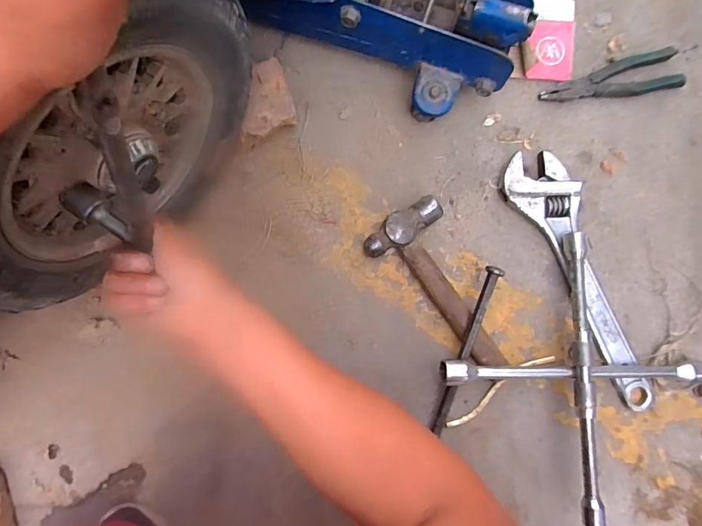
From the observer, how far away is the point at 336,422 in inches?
12.18

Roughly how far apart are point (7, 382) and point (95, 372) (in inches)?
4.46

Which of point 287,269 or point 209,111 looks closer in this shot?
point 209,111

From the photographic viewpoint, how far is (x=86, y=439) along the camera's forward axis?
1.829 ft

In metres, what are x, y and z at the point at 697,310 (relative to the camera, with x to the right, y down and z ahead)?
(0.455, 0.062, 0.566)

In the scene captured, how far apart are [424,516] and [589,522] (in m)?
0.356

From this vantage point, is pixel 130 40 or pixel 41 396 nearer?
pixel 130 40

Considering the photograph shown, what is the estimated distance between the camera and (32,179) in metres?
0.329

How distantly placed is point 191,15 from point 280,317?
0.356m

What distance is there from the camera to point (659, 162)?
580mm

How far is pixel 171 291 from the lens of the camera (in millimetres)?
328

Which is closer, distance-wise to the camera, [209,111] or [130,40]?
[130,40]

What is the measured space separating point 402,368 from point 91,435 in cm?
41.2

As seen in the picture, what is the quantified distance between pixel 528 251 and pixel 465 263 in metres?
0.086

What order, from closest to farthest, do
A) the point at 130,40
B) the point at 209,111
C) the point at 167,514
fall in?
the point at 130,40 → the point at 209,111 → the point at 167,514

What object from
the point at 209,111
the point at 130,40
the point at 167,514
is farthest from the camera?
the point at 167,514

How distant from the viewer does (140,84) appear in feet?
1.196

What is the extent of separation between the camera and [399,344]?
56.3 centimetres

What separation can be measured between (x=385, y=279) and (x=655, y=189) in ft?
1.255

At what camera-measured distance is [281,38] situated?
0.582 m

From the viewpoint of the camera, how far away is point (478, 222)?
1.896 ft

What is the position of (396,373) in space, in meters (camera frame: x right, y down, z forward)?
(0.059, 0.144, 0.561)

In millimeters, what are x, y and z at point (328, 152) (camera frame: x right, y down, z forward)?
(-30, -147, 576)
